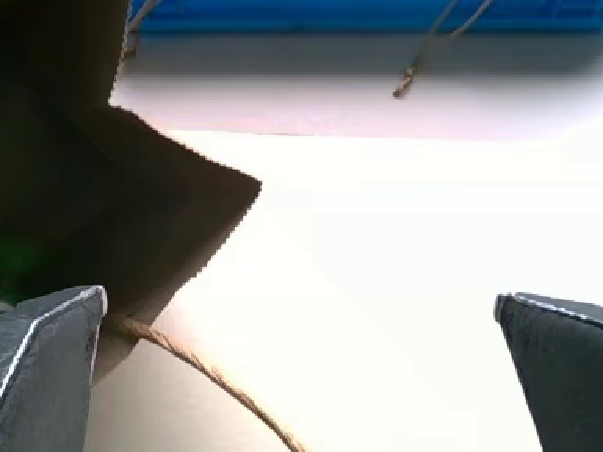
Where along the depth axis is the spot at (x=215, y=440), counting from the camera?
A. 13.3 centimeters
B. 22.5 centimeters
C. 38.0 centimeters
B
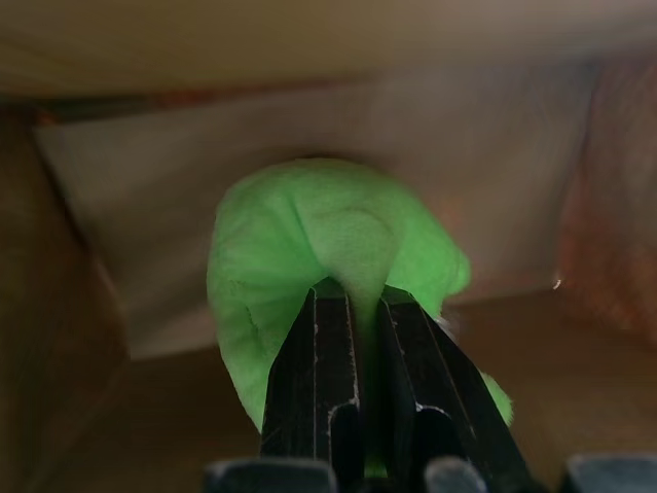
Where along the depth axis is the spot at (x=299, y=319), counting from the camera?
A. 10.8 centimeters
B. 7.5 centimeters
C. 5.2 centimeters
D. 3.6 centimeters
B
